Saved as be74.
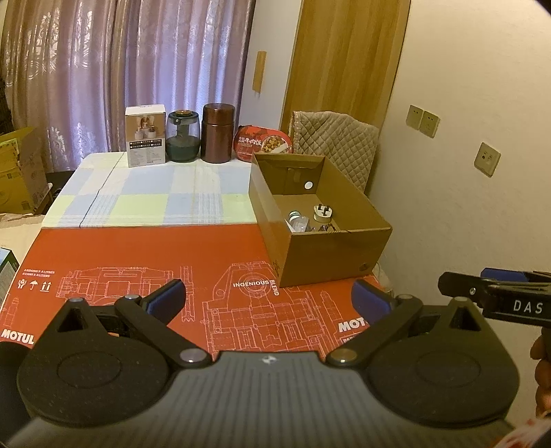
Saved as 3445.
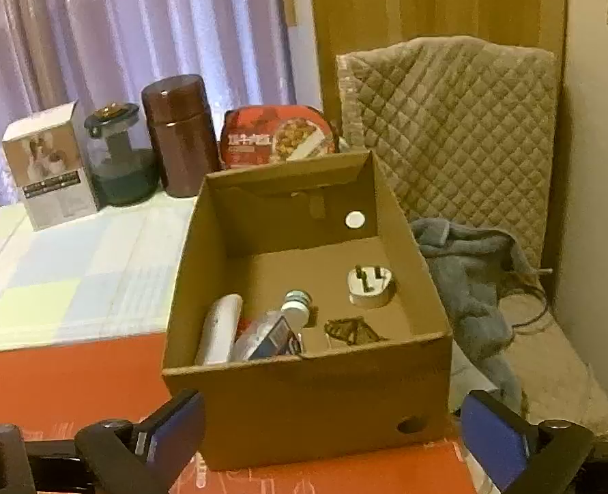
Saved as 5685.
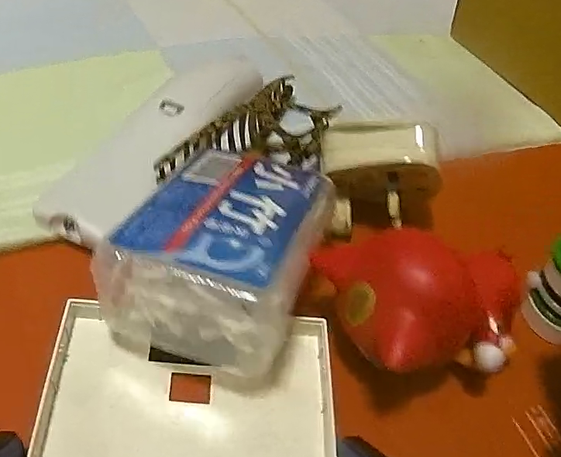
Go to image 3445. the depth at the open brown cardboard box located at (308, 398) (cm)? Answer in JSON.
{"estimate_cm": 37.5}
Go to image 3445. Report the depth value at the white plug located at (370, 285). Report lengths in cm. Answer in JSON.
{"estimate_cm": 58.2}
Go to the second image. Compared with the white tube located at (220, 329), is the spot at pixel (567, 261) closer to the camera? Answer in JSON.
{"estimate": false}
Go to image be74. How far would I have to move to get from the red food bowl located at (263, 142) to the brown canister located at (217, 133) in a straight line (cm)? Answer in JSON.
{"estimate_cm": 16.3}
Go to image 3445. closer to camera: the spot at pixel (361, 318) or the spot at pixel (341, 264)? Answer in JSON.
{"estimate": "spot at pixel (361, 318)"}
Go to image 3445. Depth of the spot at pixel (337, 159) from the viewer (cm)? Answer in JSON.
{"estimate_cm": 62.6}
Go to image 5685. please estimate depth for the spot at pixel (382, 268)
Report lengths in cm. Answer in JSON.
{"estimate_cm": 17.2}
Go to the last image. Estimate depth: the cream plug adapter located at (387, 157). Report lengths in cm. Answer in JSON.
{"estimate_cm": 22.1}
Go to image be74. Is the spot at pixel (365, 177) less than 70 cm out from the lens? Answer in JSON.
{"estimate": false}
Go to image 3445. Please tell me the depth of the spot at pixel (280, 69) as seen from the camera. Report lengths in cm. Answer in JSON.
{"estimate_cm": 168.3}
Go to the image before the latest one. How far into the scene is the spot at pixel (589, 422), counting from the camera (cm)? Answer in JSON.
{"estimate_cm": 75.3}
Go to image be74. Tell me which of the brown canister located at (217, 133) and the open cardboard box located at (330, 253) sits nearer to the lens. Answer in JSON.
{"estimate": "open cardboard box"}
